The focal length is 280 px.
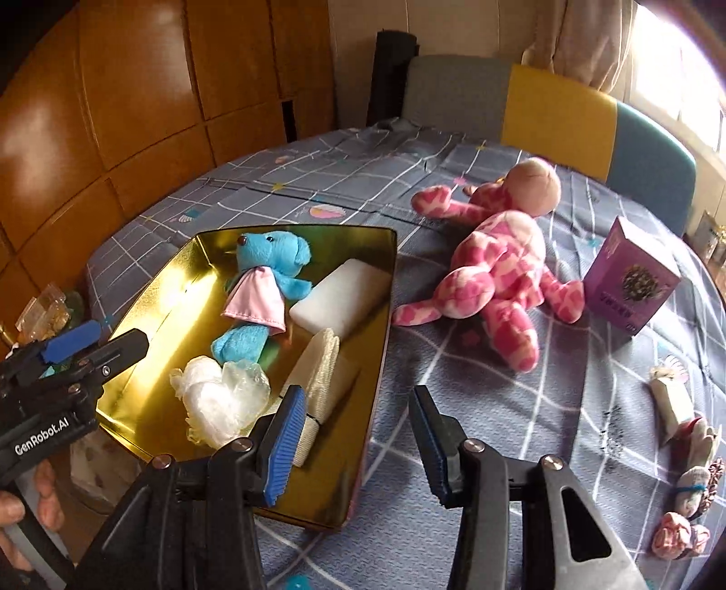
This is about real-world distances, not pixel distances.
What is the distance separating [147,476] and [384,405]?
182mm

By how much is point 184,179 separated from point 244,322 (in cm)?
84.9

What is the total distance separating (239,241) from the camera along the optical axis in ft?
0.815

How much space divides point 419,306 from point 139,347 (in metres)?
0.226

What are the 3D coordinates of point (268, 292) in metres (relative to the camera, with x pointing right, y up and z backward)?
(-0.083, 0.023, -0.251)

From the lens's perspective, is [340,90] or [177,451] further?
[340,90]

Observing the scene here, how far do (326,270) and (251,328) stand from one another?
11.9 centimetres

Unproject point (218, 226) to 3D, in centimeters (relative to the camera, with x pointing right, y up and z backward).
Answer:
(-25.1, 16.4, -44.2)

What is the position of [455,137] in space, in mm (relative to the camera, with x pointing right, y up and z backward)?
(292, 531, -662)

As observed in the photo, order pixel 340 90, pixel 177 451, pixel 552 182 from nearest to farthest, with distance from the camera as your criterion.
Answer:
1. pixel 177 451
2. pixel 552 182
3. pixel 340 90

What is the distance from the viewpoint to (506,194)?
287 millimetres

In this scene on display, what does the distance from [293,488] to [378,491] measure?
6.2 cm

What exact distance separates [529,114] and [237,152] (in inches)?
40.93

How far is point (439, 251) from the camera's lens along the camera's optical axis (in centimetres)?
33.6

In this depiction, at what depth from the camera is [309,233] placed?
30.7 centimetres

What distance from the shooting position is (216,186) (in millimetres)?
595

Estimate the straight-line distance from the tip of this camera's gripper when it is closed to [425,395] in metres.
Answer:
0.035

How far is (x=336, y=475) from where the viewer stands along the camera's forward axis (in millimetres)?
177

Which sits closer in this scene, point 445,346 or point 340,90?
point 445,346

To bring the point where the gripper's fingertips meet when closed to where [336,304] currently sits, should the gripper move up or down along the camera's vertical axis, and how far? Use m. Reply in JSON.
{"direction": "up", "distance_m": 0.048}

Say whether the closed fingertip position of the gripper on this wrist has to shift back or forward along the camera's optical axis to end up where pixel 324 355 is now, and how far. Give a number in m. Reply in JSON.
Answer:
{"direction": "forward", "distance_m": 0.069}

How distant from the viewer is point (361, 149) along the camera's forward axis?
0.680 metres

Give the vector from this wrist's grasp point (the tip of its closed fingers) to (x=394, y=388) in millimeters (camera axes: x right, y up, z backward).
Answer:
(30, -22, -93)

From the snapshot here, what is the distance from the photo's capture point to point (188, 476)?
6.2cm

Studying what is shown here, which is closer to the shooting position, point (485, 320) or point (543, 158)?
point (485, 320)

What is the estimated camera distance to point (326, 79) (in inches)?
39.01

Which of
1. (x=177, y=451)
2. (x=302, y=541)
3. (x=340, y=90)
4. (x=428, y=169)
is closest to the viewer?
(x=302, y=541)
